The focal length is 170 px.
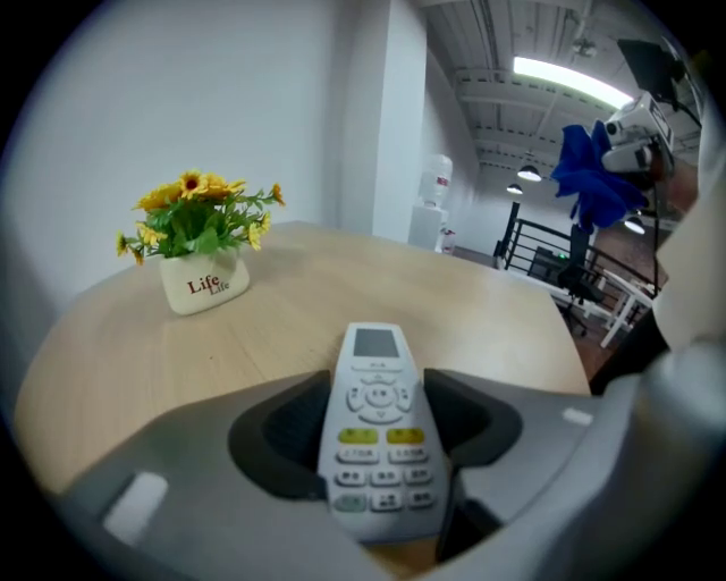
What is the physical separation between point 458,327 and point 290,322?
20.6 centimetres

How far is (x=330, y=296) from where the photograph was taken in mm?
238

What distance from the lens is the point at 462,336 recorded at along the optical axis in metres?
0.186

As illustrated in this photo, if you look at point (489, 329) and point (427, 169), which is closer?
point (489, 329)

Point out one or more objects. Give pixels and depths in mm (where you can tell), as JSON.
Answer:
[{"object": "remote", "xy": [374, 426], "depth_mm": 65}, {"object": "flower pot", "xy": [203, 244]}]

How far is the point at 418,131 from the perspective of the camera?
876 mm

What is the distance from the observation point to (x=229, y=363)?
0.417ft

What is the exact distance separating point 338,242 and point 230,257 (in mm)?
314

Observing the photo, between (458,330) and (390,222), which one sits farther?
(390,222)

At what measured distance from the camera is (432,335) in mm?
186

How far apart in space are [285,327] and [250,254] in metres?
0.276

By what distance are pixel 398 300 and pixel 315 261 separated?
0.194 meters

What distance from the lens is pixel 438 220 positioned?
1285mm

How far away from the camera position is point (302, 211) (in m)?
0.791

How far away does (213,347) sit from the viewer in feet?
0.449

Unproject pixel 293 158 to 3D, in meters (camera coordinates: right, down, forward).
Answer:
(-0.325, -0.587, 0.639)

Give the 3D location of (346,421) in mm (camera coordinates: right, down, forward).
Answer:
(-8, 63, 67)

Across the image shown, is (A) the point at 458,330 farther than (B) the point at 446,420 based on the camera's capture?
Yes
